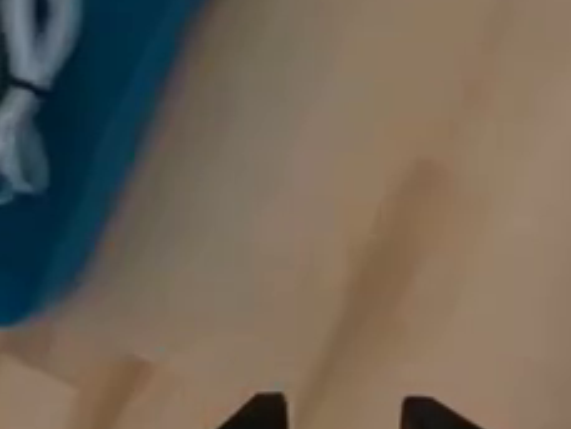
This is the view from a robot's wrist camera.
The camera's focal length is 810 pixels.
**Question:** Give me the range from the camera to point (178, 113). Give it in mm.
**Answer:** 380

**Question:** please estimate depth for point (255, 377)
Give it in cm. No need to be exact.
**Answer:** 37

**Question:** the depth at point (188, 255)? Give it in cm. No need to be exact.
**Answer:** 37

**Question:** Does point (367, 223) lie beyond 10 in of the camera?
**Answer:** Yep.

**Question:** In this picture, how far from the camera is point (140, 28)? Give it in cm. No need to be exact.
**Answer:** 38

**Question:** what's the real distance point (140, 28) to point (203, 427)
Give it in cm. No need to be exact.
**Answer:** 19

